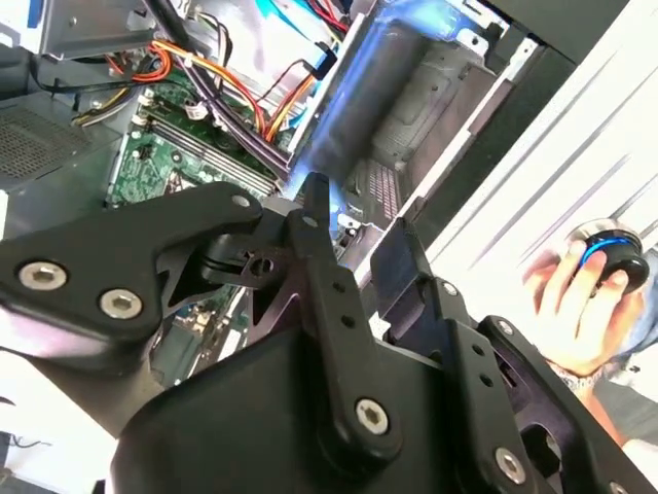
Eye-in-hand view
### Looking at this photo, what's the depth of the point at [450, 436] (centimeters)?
~7.6 cm.

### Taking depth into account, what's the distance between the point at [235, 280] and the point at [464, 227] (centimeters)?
~36.8 cm.

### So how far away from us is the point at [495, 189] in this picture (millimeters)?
~408 mm.

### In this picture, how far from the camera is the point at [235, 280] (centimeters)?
~10.6 cm.

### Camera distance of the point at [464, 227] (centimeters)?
~43.1 cm.

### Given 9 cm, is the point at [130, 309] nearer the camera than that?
Yes.

